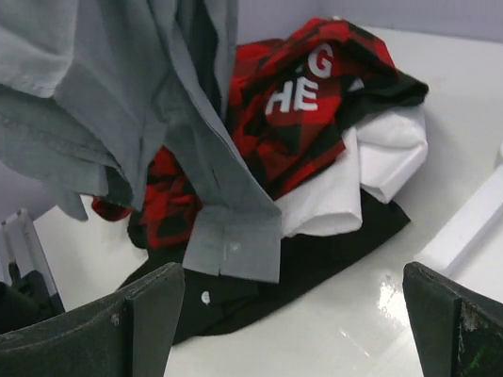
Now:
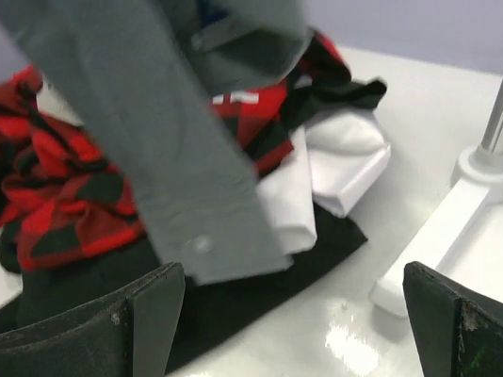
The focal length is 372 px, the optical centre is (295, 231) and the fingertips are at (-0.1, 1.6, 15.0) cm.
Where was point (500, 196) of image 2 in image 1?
out of view
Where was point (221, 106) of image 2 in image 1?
[288, 113]
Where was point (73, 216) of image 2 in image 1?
[181, 206]
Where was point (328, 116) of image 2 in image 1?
[376, 117]
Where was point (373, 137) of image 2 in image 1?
[413, 134]
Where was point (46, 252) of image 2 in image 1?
[165, 234]
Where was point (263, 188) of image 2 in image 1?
[320, 181]
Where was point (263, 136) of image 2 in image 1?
[320, 138]
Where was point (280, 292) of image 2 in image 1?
[336, 264]
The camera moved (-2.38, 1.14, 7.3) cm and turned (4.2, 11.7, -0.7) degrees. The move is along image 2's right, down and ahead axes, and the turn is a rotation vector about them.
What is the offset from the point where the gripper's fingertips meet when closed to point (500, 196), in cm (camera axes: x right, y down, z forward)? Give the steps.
Same point in image 1: out of view, so can't triangulate
Depth ≈ 33.6 cm
Right of the camera ≈ 18.8 cm
Down from the camera ≈ -3.2 cm
Offset = (right, down, depth) - fingertips = (18.8, -3.2, 33.6) - (-0.1, 1.6, 15.0) = (18.9, -4.8, 18.6) cm
Between the fingers? no
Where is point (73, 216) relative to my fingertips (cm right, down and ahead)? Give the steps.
Same point in image 1: (181, 206)
Lens distortion: small
Without the rotation = (181, 206) rotated by (-4.2, -11.7, 0.7) degrees = (92, 230)
Shift in x = 92 - 73 = 19 px
Pixels from centre = 92 - 295 = -203 px
Depth = (focal length · move right - pixels from centre · move ahead) / shift = (372 · (-2.38) - (-203) · 7.3) / 19 = (-885.36 - (-1481.9)) / 19 = 596.54 / 19 = 31.4 cm
Right of the camera ≈ -19.0 cm
Down from the camera ≈ -1.3 cm
Offset = (right, down, depth) - fingertips = (-19.0, -1.3, 31.4) - (-0.1, 1.6, 15.0) = (-18.9, -2.9, 16.4) cm
Between the fingers? no
